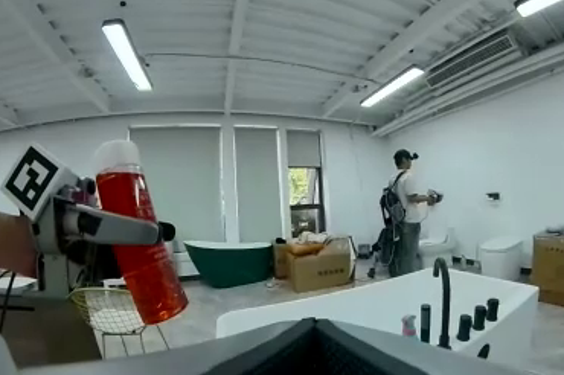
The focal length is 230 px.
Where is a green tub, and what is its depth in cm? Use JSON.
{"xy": [227, 261], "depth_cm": 278.1}
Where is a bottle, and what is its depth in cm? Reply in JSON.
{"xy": [150, 276], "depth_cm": 19.9}
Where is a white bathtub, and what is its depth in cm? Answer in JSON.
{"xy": [354, 313], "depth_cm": 112.6}
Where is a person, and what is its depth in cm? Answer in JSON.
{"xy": [412, 211], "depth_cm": 236.0}
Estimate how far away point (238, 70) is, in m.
2.47
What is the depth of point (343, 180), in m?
4.15
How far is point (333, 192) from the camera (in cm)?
409.0
